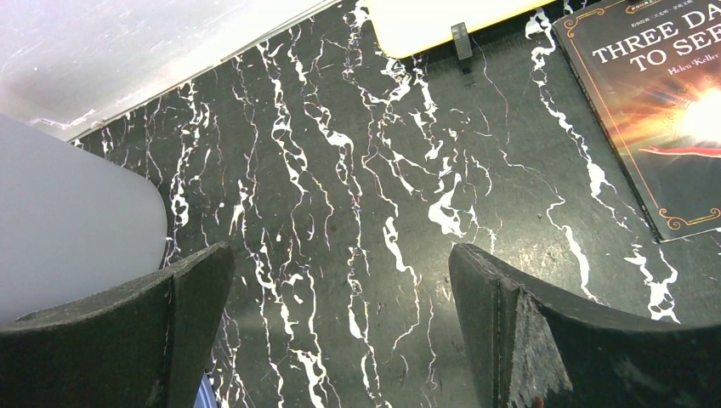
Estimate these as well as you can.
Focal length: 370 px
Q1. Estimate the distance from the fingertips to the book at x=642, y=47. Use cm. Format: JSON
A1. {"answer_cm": 31.9}

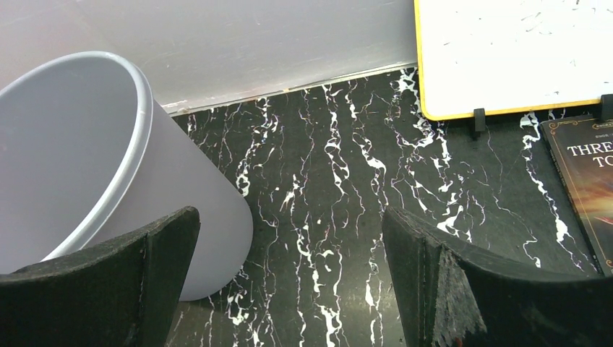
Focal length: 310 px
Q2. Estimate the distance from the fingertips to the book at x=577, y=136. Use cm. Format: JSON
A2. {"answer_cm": 44.3}

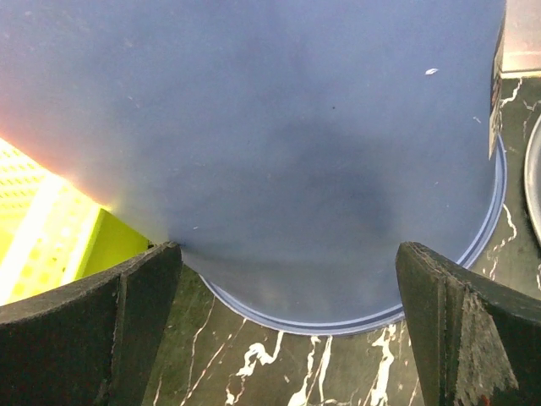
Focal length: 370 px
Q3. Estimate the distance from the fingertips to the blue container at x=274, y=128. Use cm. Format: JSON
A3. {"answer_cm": 6.7}

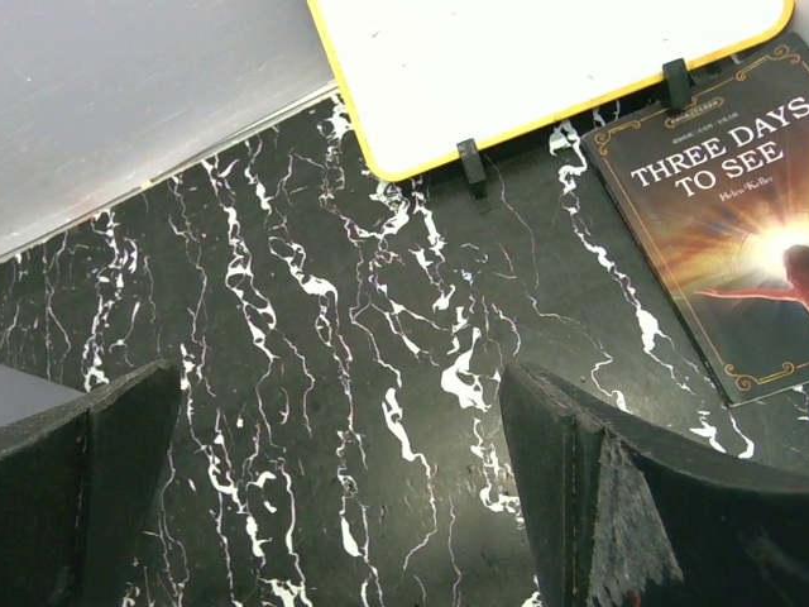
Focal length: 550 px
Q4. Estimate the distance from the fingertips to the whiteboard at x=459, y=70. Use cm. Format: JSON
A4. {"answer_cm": 31.5}

